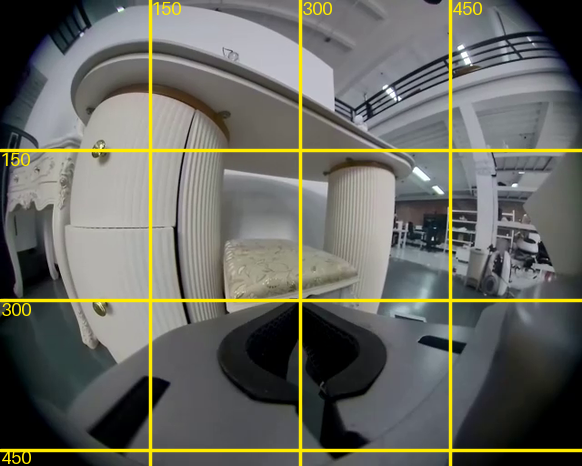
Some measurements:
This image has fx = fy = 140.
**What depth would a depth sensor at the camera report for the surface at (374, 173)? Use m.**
0.409

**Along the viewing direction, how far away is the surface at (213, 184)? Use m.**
0.270

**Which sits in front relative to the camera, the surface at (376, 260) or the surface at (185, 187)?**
surface at (185, 187)

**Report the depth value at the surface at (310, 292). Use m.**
0.204

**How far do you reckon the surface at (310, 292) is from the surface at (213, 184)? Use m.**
0.292

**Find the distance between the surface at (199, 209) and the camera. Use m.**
0.233

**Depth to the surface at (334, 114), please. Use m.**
0.240

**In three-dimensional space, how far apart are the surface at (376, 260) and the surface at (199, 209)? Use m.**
0.551

